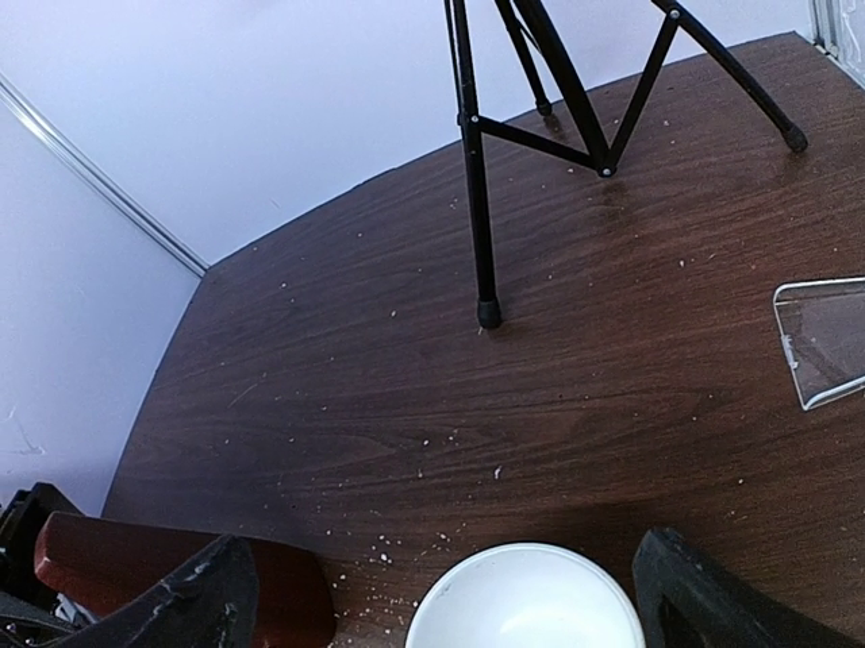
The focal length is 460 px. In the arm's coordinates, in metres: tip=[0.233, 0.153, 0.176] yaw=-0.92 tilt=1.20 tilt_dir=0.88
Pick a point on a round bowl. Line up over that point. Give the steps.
Round bowl: at (527, 594)
Where the gripper would land: (591, 599)
Offset right in the image ≈ -0.036 m
Offset up in the image ≈ 0.010 m
Image right, in the arm's axes = (cos(yaw), sin(yaw)) = (cos(-0.92), sin(-0.92)) = (0.606, -0.796)
Image up, in the arm's axes = (-sin(yaw), cos(yaw)) = (0.796, 0.606)
Move = offset right × image right + offset up × image up = -0.036 × (0.606, -0.796) + 0.010 × (0.796, 0.606) = (-0.014, 0.035) m
Goal = tip + move = (0.233, 0.153) + (-0.014, 0.035) = (0.219, 0.188) m
Length of the move = √((-0.014)² + 0.035²) = 0.038 m
Already lined up (within 0.02 m)? 0.038 ≥ 0.02, so no
